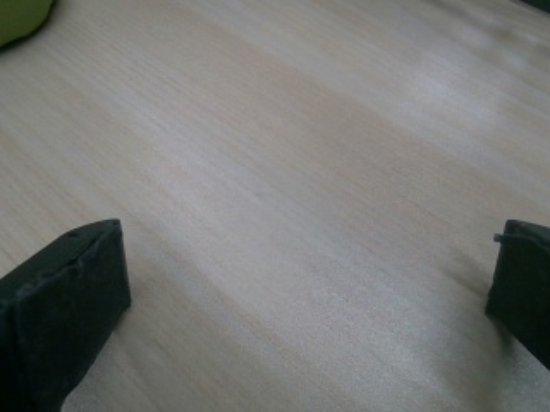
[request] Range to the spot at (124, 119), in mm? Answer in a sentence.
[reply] Its depth is about 125 mm.
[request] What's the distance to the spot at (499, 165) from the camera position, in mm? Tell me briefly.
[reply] Roughly 117 mm.
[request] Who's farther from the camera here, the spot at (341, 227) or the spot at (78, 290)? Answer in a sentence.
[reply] That would be the spot at (341, 227).
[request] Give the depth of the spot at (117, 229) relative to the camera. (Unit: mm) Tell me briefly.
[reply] Estimated at 78 mm.
